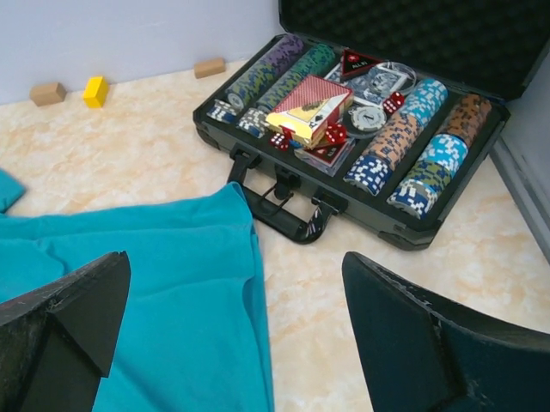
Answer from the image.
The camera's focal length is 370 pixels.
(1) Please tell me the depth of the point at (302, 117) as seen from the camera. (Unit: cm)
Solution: About 44.6 centimetres
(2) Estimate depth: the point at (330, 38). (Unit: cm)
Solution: About 52.7 centimetres
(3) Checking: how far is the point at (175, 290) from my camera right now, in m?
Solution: About 0.412 metres
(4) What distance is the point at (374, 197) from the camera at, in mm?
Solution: About 397 millimetres
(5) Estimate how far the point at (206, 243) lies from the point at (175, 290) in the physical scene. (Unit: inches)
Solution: About 2.6 inches
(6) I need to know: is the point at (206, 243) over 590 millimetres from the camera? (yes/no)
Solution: No
